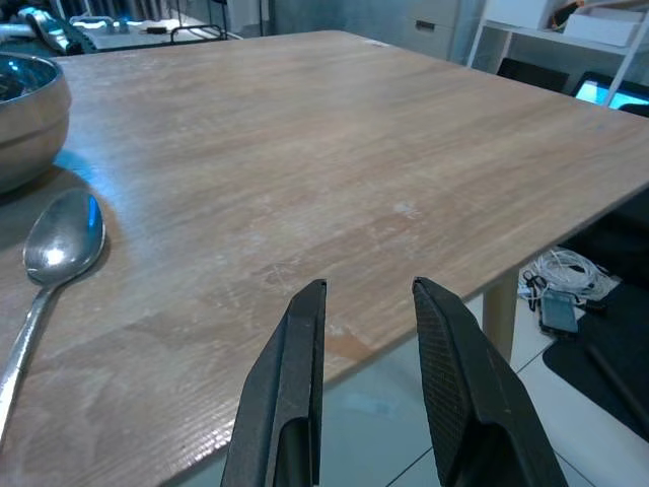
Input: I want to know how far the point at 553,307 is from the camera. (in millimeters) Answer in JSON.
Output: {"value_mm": 1069}
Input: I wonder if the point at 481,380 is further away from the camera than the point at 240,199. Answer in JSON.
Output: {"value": false}
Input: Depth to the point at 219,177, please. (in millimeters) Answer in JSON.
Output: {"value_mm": 315}
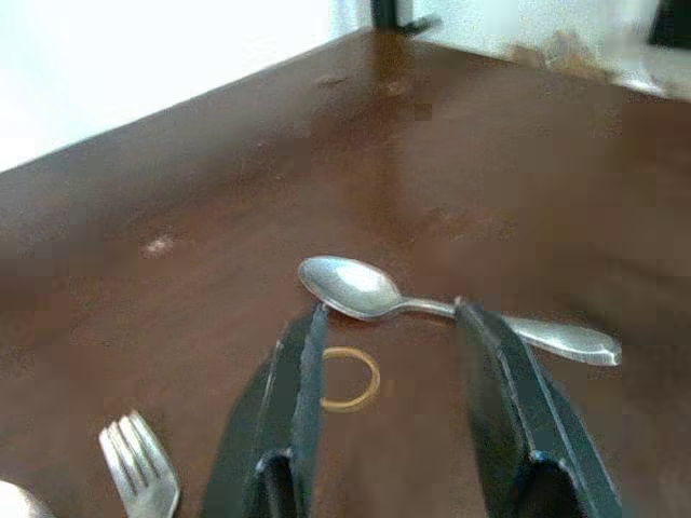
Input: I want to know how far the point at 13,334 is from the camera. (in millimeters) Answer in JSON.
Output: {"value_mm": 303}
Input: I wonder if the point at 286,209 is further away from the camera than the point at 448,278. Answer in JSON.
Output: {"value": true}
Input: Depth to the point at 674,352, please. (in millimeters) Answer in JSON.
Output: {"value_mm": 240}
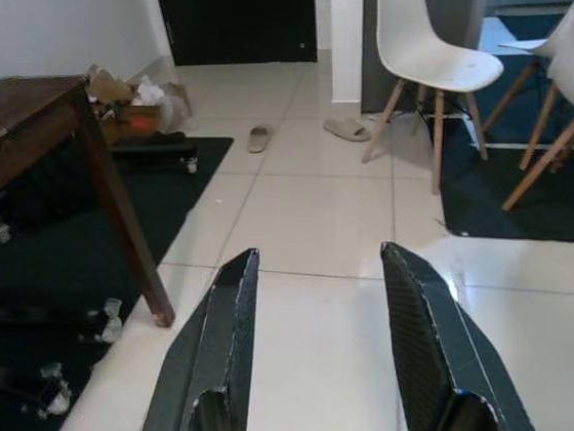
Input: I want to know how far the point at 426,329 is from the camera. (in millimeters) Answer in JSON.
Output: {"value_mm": 79}
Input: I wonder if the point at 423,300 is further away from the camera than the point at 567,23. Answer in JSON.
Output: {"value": false}
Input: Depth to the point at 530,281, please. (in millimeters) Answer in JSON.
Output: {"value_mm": 1068}
